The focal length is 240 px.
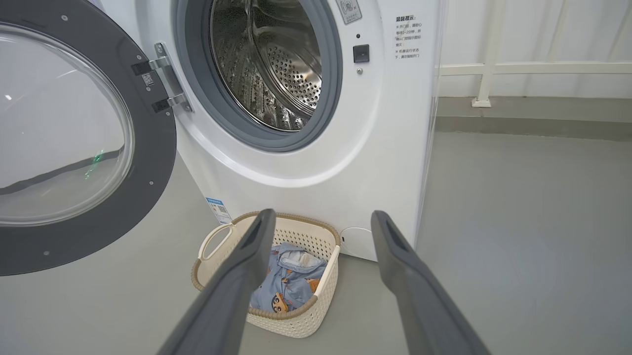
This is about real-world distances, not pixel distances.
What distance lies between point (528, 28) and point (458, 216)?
0.718m

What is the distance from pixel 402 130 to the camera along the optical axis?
13.13 inches

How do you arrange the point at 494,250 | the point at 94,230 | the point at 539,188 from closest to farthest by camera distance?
the point at 94,230 < the point at 494,250 < the point at 539,188

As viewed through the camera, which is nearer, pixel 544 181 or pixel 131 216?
pixel 131 216

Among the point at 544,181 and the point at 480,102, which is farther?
the point at 480,102

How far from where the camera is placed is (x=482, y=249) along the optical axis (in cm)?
53.0

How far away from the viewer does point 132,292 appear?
1.977ft

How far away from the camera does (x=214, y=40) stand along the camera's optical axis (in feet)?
1.523

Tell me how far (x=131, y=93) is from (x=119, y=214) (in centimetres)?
23.7

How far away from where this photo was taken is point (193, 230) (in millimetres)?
764

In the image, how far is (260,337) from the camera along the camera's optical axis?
460 millimetres

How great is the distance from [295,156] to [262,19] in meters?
0.350

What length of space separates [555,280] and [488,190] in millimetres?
287

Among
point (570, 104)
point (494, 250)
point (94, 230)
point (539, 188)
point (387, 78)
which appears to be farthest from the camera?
point (570, 104)

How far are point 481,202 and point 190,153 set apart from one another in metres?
0.769

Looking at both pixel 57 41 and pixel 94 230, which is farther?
pixel 94 230

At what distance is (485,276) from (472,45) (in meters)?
0.817

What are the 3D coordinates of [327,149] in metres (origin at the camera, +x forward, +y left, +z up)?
(0.432, -0.020, 0.049)

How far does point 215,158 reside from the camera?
55.4cm

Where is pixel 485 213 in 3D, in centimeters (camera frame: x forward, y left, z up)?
(61.3, -43.7, -9.6)

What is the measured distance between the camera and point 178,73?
456mm

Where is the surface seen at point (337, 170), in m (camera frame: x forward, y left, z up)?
(0.430, -0.040, 0.011)

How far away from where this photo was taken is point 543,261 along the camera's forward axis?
480 millimetres
